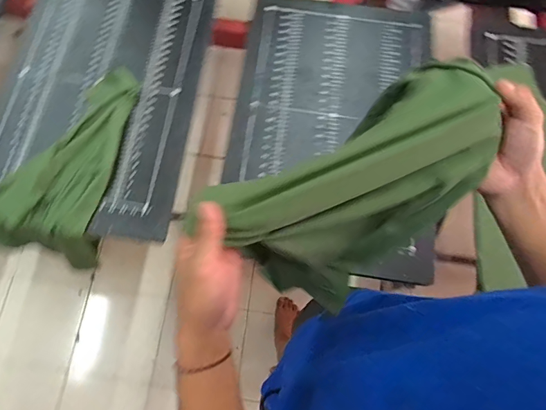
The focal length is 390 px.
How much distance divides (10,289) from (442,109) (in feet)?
5.498

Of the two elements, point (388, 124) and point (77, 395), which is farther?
point (77, 395)

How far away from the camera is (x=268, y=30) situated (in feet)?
2.852

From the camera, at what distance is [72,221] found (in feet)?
2.268

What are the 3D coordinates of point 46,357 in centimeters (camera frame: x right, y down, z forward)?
(-88.2, 59.4, 145.1)

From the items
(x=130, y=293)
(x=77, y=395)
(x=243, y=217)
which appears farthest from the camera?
(x=130, y=293)

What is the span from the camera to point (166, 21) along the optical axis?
0.860 metres

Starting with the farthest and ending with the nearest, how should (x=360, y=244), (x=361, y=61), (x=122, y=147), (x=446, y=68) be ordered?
(x=361, y=61)
(x=122, y=147)
(x=360, y=244)
(x=446, y=68)

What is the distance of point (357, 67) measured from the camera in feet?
2.765

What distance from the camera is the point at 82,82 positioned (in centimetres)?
78.8

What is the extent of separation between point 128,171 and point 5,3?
2.026 ft

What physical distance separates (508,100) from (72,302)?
160.3 cm

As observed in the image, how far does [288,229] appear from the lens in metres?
0.364

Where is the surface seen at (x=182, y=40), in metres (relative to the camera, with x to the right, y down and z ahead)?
(-0.203, -0.366, 0.851)

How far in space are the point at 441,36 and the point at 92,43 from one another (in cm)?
77.2

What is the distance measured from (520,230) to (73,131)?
718 millimetres

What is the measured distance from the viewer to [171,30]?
0.853 meters

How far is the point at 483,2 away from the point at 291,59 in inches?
19.93

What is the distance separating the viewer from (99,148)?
711 millimetres

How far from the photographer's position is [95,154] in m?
0.703

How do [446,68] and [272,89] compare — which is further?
[272,89]

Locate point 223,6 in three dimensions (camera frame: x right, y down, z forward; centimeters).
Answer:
(-11.9, -47.0, 91.3)

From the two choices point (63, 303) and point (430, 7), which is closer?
point (430, 7)
